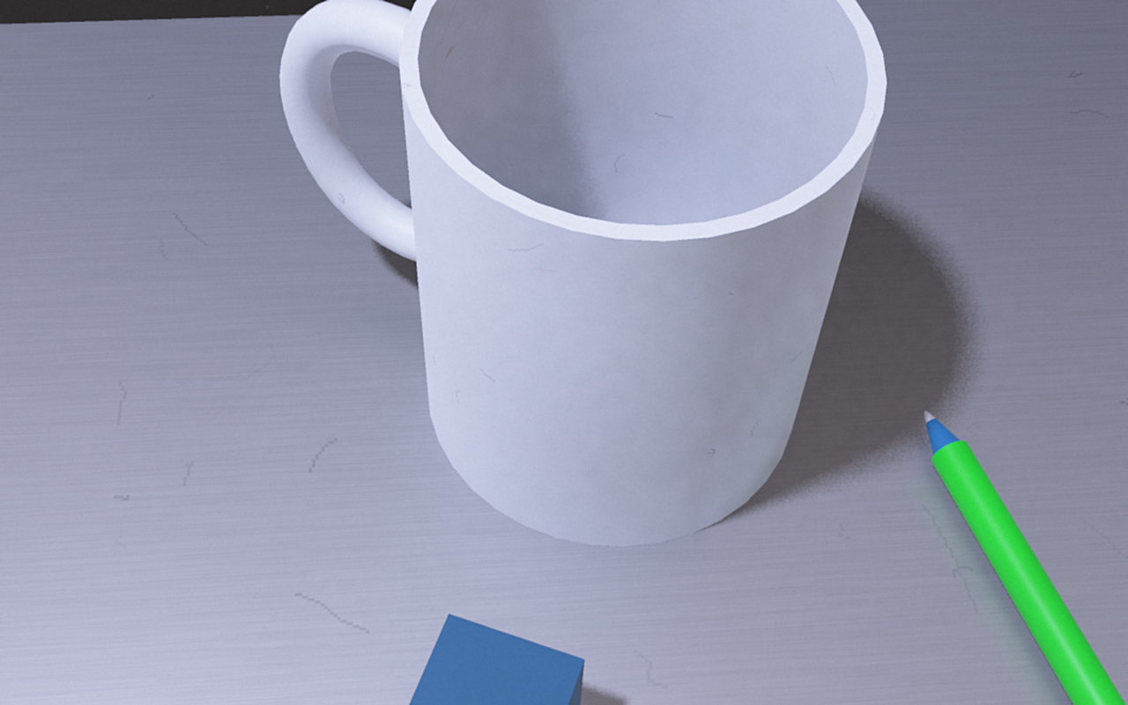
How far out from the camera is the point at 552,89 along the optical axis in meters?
0.288

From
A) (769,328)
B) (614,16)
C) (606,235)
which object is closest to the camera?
(606,235)

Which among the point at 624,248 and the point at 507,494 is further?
the point at 507,494

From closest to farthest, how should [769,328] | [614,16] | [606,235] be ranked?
[606,235], [769,328], [614,16]

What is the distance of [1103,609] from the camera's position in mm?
283

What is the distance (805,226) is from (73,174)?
0.199 metres

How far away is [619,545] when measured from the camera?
288 mm

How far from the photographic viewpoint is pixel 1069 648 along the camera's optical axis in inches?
10.59

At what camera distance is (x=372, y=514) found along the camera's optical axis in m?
0.291

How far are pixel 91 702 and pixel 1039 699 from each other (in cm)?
17.9

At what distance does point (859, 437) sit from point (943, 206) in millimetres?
73

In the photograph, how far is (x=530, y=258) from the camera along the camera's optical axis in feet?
0.728

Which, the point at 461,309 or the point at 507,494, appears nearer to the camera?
the point at 461,309

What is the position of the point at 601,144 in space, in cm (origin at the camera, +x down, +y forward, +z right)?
(-4.4, 30.4, 0.8)

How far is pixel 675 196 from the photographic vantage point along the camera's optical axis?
0.314m

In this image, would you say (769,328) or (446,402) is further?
(446,402)

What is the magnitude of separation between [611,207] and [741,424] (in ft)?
0.252

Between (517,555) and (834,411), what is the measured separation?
0.077 m

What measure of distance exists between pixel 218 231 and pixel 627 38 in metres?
0.113

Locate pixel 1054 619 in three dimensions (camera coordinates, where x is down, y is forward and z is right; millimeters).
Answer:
(51, 272, 94)

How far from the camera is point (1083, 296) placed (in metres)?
0.330

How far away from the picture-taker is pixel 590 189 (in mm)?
315

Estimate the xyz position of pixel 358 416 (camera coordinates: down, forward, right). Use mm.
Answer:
(14, 305, -44)
